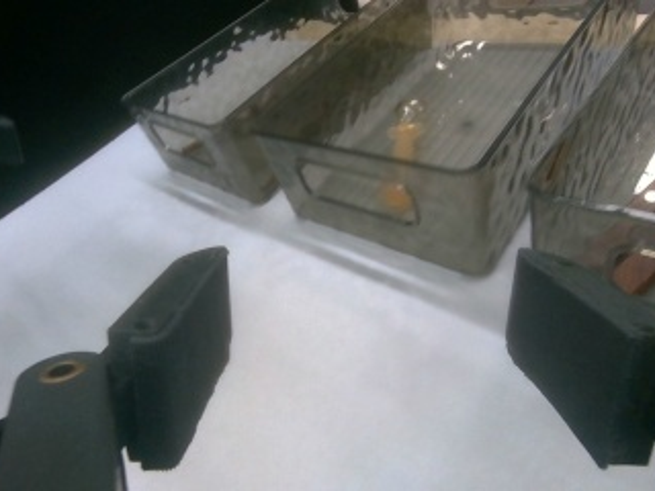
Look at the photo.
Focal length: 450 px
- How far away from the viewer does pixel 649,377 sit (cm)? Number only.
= 6.5
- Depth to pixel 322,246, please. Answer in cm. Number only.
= 30.0
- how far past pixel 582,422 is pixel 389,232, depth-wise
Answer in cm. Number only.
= 18.7
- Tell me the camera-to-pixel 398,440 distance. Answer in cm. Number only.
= 19.9
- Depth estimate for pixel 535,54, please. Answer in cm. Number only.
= 37.4
